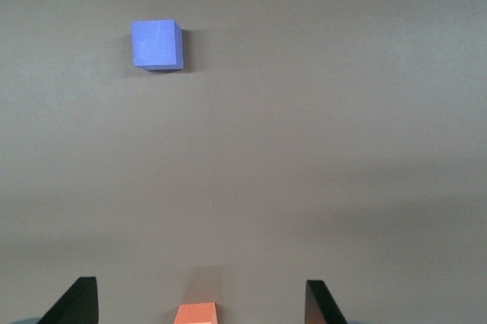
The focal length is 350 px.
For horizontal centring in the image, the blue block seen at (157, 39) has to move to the right.
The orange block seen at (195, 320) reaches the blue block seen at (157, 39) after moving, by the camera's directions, 46 mm to the left, 418 mm up and 72 mm back.
